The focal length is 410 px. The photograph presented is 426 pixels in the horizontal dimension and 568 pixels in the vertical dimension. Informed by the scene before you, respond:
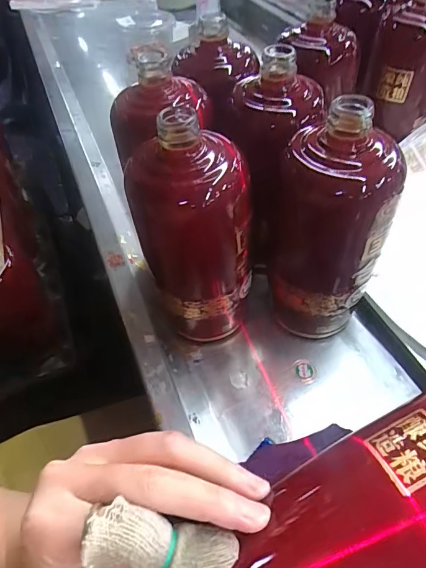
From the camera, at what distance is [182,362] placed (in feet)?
1.142

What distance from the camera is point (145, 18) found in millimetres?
800

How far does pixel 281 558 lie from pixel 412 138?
18.55 inches

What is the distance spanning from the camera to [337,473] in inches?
7.30

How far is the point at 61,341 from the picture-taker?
565 mm

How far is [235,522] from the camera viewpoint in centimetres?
17.7

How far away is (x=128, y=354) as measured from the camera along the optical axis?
1.975 ft

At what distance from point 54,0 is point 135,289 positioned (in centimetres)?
107.4

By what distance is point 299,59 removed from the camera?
15.18 inches

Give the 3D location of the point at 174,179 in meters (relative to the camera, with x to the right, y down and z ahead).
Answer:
(-0.023, -0.062, 0.241)

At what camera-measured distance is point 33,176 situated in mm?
932

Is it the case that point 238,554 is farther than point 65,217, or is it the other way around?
point 65,217

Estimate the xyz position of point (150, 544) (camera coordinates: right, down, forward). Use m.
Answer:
(-0.026, 0.107, 0.167)

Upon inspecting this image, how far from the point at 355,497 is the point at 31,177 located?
959 mm

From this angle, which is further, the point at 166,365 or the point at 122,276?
the point at 122,276

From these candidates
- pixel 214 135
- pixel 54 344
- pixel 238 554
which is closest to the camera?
pixel 238 554

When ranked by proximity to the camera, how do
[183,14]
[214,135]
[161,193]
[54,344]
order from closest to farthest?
[161,193]
[214,135]
[54,344]
[183,14]

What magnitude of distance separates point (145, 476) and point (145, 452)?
0.052 feet

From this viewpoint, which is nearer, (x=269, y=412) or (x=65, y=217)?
(x=269, y=412)

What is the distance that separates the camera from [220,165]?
24.7cm

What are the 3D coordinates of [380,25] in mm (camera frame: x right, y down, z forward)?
(182, -281, 442)

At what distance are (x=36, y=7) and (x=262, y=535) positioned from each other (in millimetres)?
1261

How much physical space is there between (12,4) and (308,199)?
3.815 feet
